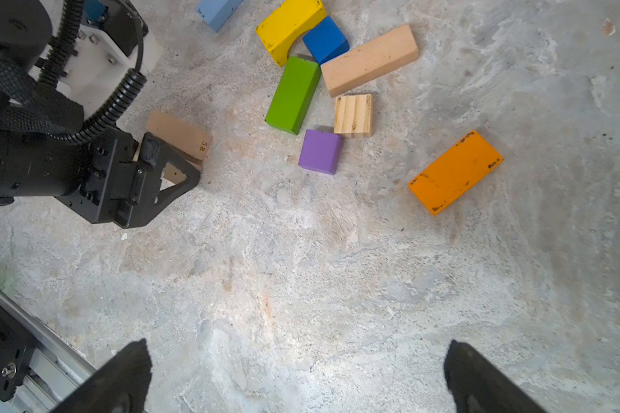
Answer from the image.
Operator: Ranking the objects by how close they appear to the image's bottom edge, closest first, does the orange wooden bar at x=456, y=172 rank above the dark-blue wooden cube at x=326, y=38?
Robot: yes
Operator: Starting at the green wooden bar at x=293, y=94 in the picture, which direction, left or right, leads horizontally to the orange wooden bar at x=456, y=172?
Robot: right
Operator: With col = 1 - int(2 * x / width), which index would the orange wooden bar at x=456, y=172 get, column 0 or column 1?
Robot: column 0
